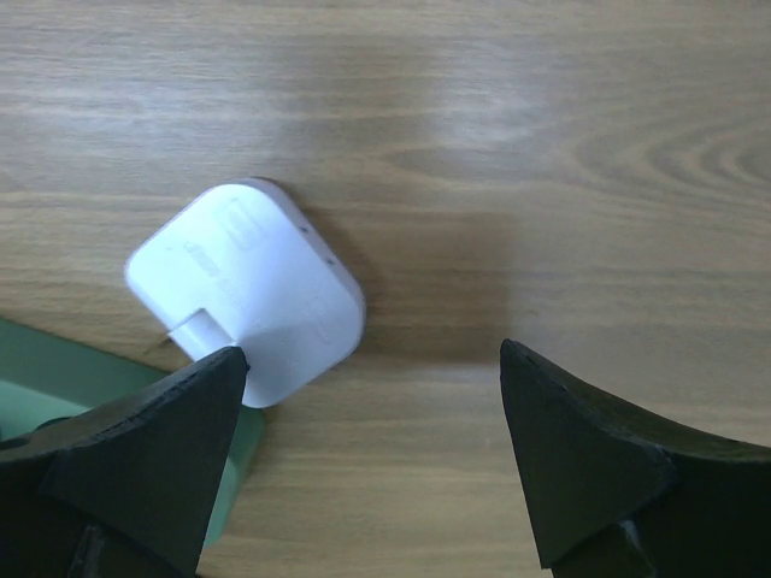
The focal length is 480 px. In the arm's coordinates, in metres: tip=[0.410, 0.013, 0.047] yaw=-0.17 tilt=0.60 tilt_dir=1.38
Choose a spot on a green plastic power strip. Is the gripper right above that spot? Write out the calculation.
Green plastic power strip: pixel (54, 378)
Where the gripper would land: (372, 331)
Offset right in the picture ~ -0.100 m
Offset up in the picture ~ -0.007 m
Picture right, in the arm's axes = (cos(yaw), sin(yaw)) = (cos(-0.17), sin(-0.17)) = (0.986, -0.169)
Picture up, in the arm's axes = (-sin(yaw), cos(yaw)) = (0.169, 0.986)
Move = offset right * picture right + offset up * picture up = -0.100 * (0.986, -0.169) + (-0.007) * (0.169, 0.986) = (-0.100, 0.010) m
Target = tip + move = (0.410, 0.013) + (-0.100, 0.010) = (0.310, 0.023) m
Distance to move = sqrt((-0.100)**2 + 0.010**2) = 0.100 m
Lined up (within 0.02 m)? 0.100 >= 0.02, so no
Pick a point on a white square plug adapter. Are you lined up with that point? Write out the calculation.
White square plug adapter: pixel (236, 271)
Where the gripper would land: (372, 331)
Offset right in the picture ~ -0.040 m
Offset up in the picture ~ 0.027 m
Picture right, in the arm's axes = (cos(yaw), sin(yaw)) = (cos(-0.17), sin(-0.17)) = (0.986, -0.169)
Picture up, in the arm's axes = (-sin(yaw), cos(yaw)) = (0.169, 0.986)
Move = offset right * picture right + offset up * picture up = -0.040 * (0.986, -0.169) + 0.027 * (0.169, 0.986) = (-0.035, 0.033) m
Target = tip + move = (0.410, 0.013) + (-0.035, 0.033) = (0.375, 0.046) m
Distance to move = sqrt((-0.035)**2 + 0.033**2) = 0.048 m
Lined up (within 0.02 m)? 0.048 >= 0.02, so no
